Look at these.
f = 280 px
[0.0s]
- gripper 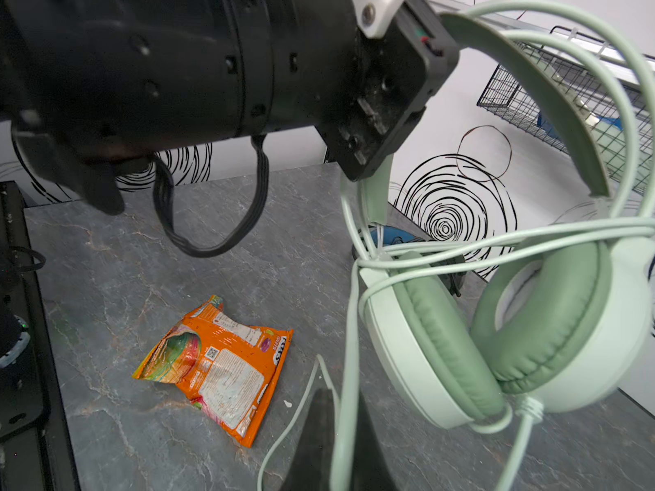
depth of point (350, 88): 12.0 centimeters
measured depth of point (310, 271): 51.2 centimeters
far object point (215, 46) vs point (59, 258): Point (59, 258)
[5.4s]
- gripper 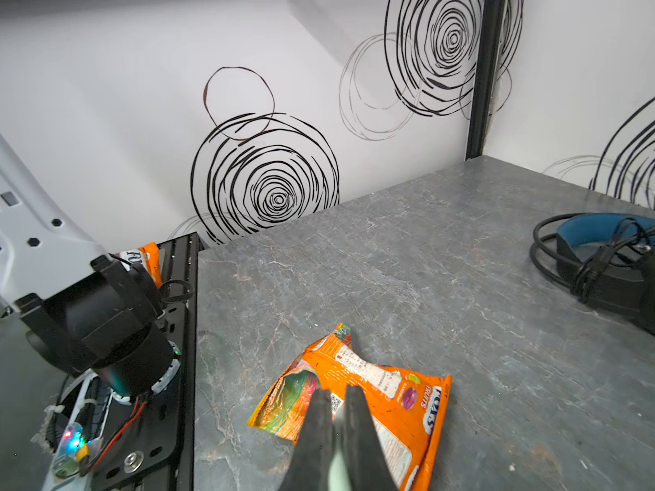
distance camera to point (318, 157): 60.9 centimeters
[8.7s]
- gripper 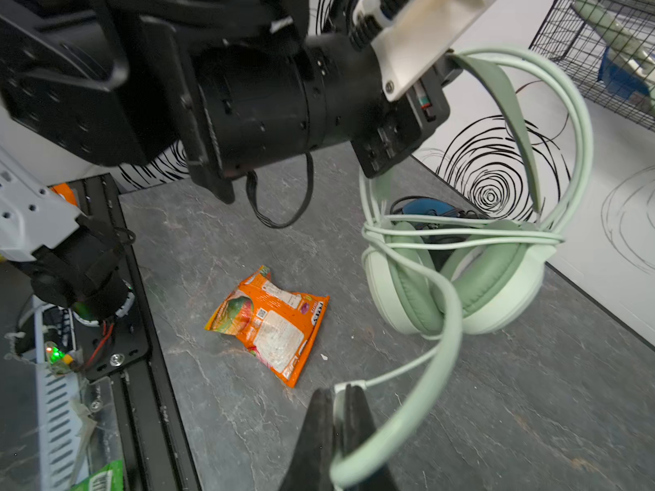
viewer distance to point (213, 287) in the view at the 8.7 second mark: 46.0 centimeters
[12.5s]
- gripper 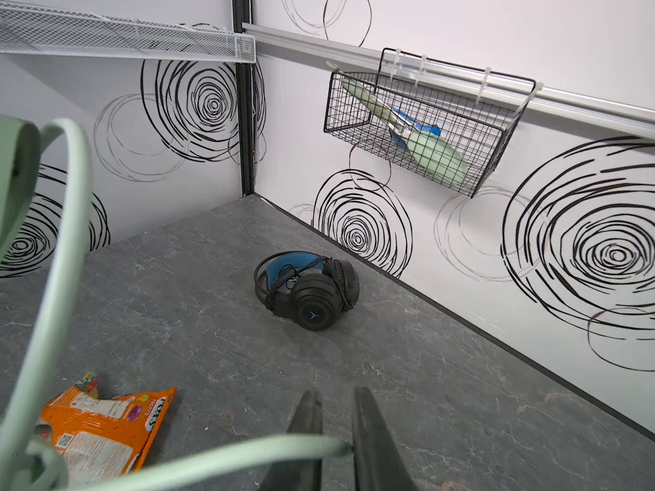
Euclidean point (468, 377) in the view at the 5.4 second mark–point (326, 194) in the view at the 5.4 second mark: 47.4 centimeters
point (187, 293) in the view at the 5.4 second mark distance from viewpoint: 43.3 centimeters
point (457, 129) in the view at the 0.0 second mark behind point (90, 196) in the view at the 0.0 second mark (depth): 55.6 centimeters
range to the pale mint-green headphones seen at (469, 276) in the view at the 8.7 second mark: 22.4 centimeters
